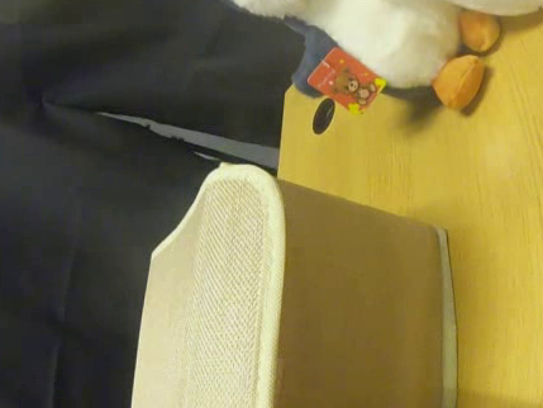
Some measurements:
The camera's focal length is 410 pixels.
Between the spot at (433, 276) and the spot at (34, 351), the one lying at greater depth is the spot at (34, 351).
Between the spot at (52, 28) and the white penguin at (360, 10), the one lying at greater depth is the spot at (52, 28).
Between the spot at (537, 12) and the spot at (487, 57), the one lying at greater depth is the spot at (487, 57).
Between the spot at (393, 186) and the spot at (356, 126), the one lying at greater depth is the spot at (356, 126).
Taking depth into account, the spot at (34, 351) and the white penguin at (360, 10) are 850 mm apart.
